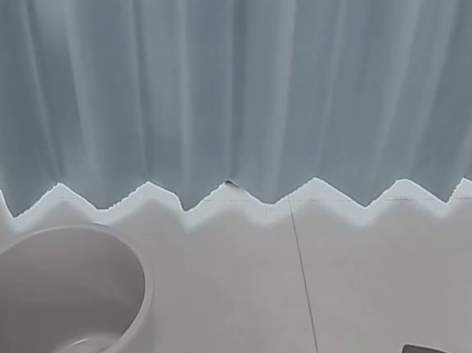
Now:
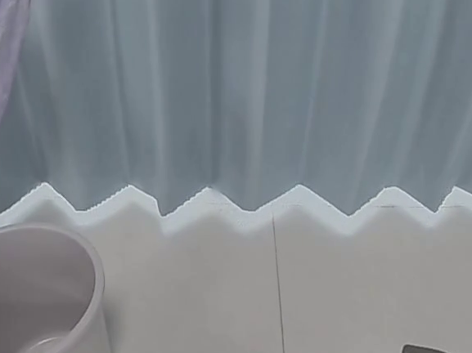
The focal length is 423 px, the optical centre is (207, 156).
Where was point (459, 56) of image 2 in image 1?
[470, 53]
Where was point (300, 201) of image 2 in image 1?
[317, 194]
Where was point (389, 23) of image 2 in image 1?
[409, 22]
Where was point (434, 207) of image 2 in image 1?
[445, 197]
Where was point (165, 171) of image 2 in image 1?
[189, 166]
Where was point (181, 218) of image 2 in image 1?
[201, 213]
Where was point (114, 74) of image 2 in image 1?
[136, 72]
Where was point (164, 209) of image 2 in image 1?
[186, 205]
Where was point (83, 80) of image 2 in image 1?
[105, 78]
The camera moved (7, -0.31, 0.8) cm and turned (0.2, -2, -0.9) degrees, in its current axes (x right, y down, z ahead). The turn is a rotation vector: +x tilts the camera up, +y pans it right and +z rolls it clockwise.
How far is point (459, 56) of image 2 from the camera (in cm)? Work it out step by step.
Same point in image 1: (470, 53)
Lens distortion: too large to triangulate
Depth ≈ 68.1 cm
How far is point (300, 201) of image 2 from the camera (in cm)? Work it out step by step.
Same point in image 1: (317, 194)
Lens distortion: small
With the camera's turn undone = (317, 194) rotated by (-0.2, 2, 0.9) degrees = (332, 198)
Parallax in x = 332 - 300 = 32 px
Pixels from centre = 332 - 207 = 125 px
Depth = (focal length · move right - pixels from centre · move ahead) / parallax = (423 · 7 - 125 · 0.8) / 32 = (2961 - 100) / 32 = 2861 / 32 = 89.4 cm
